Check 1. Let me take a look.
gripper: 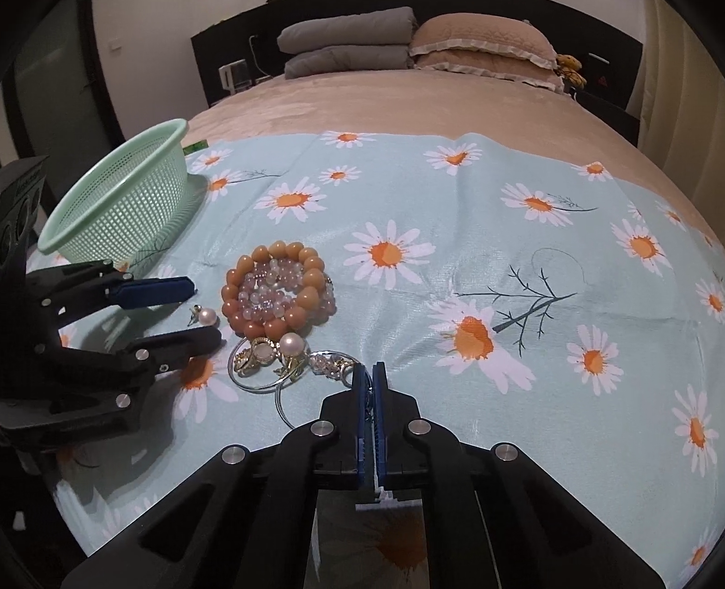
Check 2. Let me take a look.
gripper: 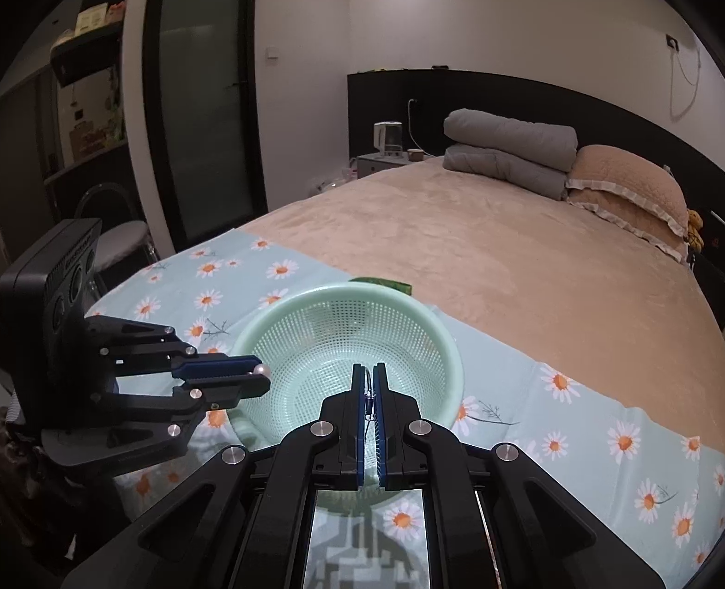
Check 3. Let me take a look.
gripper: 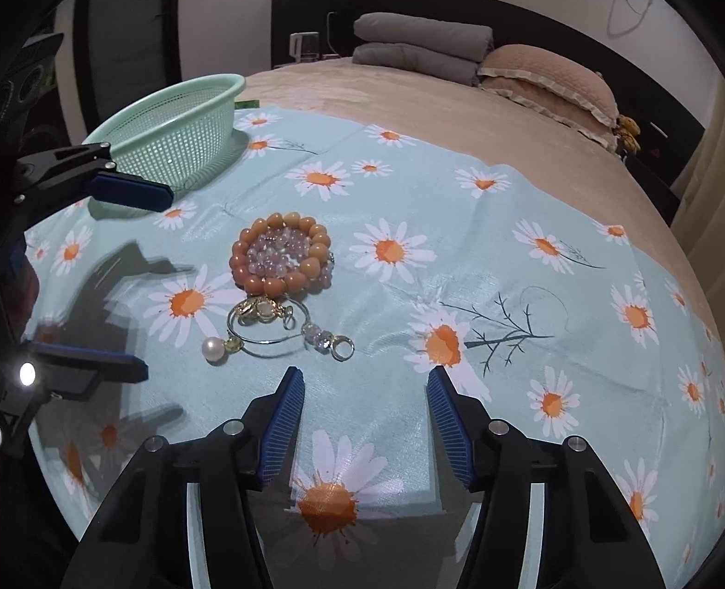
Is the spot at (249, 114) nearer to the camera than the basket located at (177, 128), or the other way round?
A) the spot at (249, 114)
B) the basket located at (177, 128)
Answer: B
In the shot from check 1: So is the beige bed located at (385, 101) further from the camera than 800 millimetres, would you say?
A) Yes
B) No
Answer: B
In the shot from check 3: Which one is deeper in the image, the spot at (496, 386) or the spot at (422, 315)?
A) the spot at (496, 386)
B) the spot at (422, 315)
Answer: B
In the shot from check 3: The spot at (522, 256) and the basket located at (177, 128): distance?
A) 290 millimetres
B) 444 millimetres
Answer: A
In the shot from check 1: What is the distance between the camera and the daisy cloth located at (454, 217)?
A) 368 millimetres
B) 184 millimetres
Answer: B
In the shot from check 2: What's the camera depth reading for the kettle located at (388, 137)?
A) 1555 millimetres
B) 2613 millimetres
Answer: A
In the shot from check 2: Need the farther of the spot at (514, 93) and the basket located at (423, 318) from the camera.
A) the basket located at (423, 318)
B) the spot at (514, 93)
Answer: B
